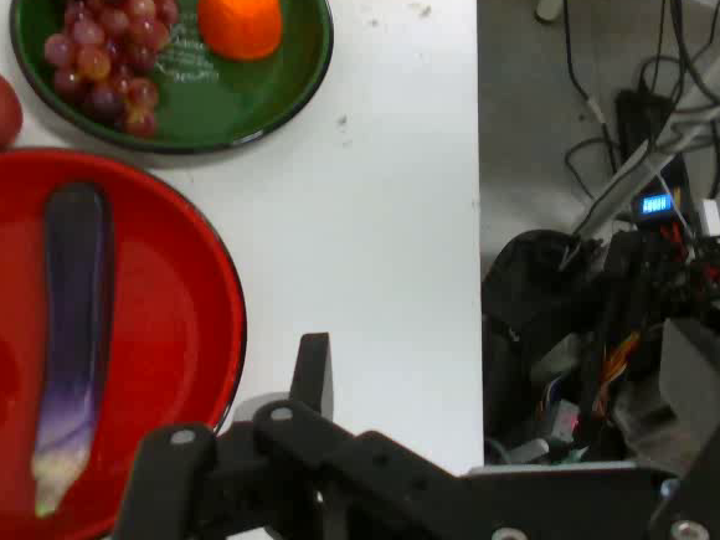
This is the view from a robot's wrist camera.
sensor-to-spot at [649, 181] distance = 97.4 cm.
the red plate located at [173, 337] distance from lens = 48.5 cm.
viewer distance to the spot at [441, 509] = 10.1 cm.
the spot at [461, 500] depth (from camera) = 10.2 cm.
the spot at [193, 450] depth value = 12.4 cm.
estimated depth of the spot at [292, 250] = 52.4 cm.
